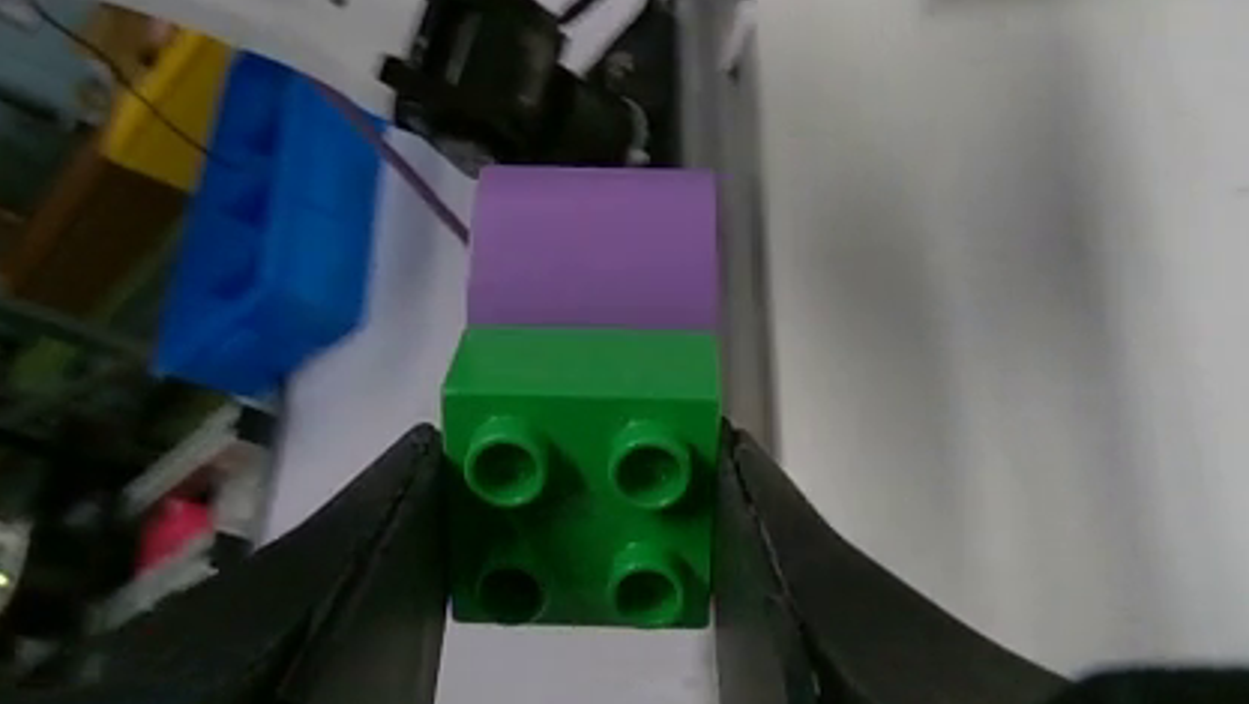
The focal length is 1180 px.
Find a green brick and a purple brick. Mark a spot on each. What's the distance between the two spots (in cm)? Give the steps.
Green brick: pixel (579, 522), depth ≈ 13.5 cm
Purple brick: pixel (594, 247), depth ≈ 15.4 cm
Gap across the image ≈ 3.3 cm
Depth gap = 15.4 - 13.5 = 1.9 cm
Straight-line distance = sqrt(gap across the image^2 + depth gap^2) = sqrt(3.3^2 + 1.9^2) = 3.8 cm
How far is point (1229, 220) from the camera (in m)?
0.368
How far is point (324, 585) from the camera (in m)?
0.092
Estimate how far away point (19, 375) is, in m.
3.967
